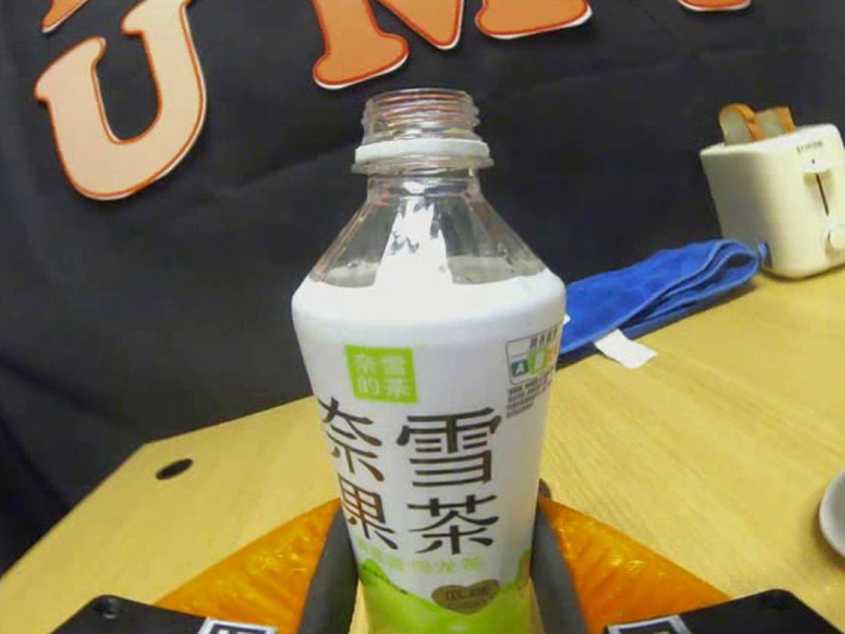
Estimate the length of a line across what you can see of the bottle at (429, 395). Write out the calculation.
Actual span ≈ 4.9 cm
Opposite edges: (321, 420), (553, 368)
Span in pixels = sqrt((553 - 321)^2 + (420 - 368)^2) = 238 px
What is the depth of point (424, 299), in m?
0.08
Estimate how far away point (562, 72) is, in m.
0.50
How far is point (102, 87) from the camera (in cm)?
47.6
